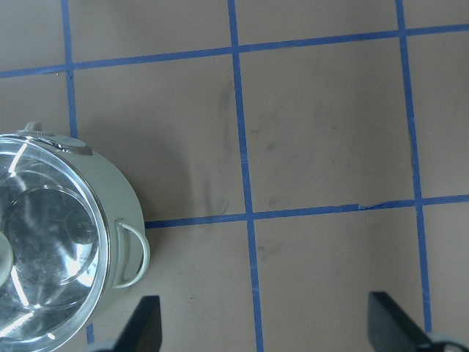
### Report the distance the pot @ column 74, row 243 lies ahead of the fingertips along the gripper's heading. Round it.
28 cm forward.

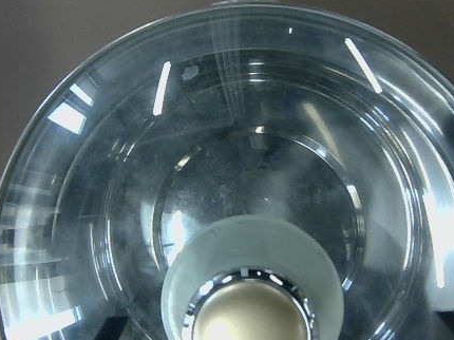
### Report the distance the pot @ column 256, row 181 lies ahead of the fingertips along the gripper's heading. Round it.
14 cm forward.

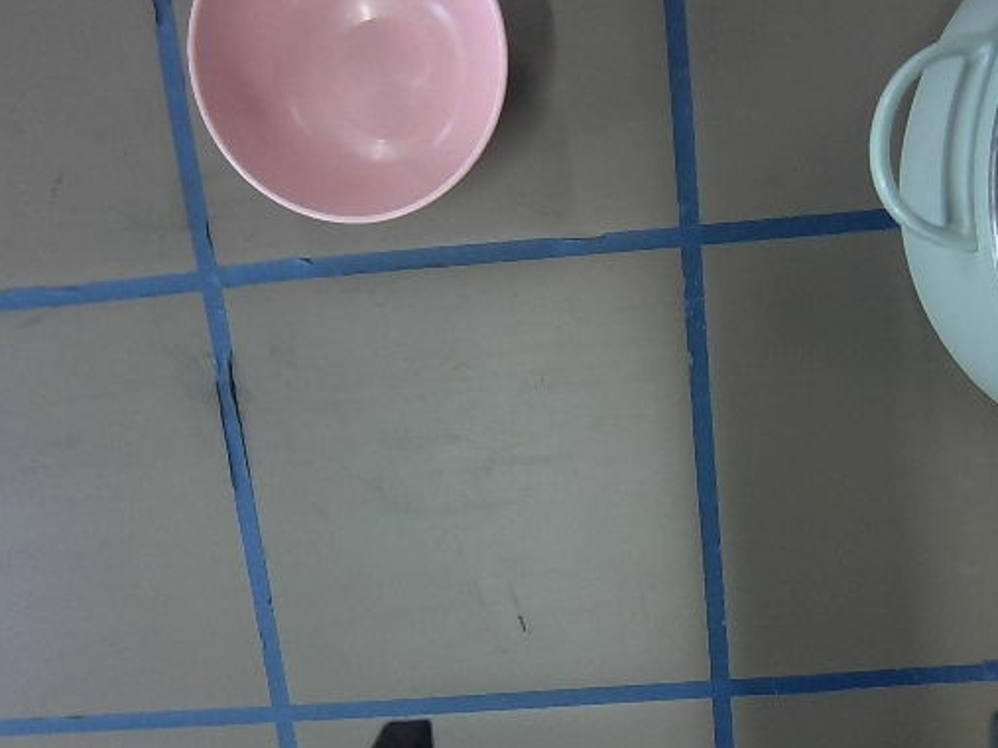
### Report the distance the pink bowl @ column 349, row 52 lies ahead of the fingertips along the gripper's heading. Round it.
28 cm forward.

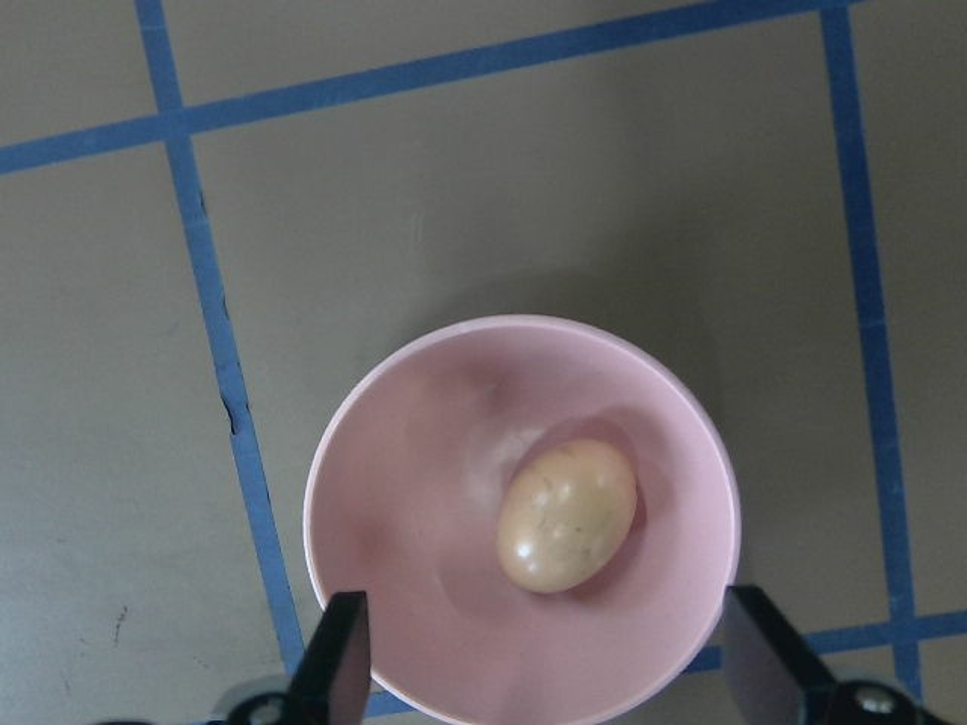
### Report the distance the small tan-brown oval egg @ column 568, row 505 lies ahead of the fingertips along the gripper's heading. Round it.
7 cm forward.

